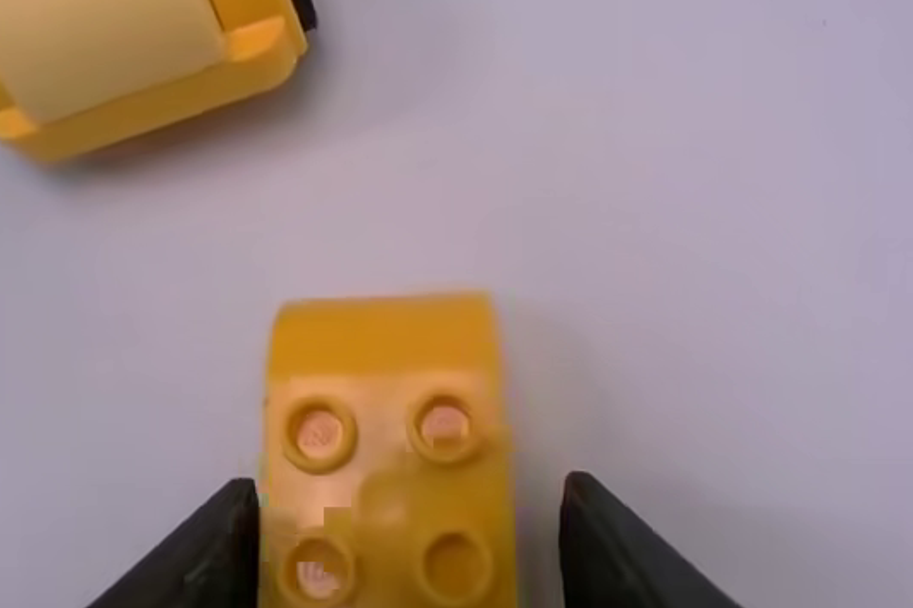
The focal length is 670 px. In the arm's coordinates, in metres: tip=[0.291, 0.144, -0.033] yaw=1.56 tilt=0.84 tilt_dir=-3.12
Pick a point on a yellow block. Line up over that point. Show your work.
Yellow block: at (384, 516)
Going straight down, the gripper lands at: (413, 514)
Error right in the image ~ -0.003 m
Error up in the image ~ -0.001 m
Image right, in the arm's axes = (cos(yaw), sin(yaw)) = (cos(1.56), sin(1.56)) = (0.011, 1.000)
Image up, in the arm's axes = (-sin(yaw), cos(yaw)) = (-1.000, 0.011)
Move = error right * image right + error up * image up = -0.003 * (0.011, 1.000) + (-0.001) * (-1.000, 0.011) = (0.001, -0.003) m
Target = tip + move = (0.291, 0.144) + (0.001, -0.003) = (0.292, 0.141) m
Distance to move = sqrt(0.001**2 + (-0.003)**2) = 0.003 m
Lined up to begin with (within 0.02 m)? 0.003 < 0.02, so yes
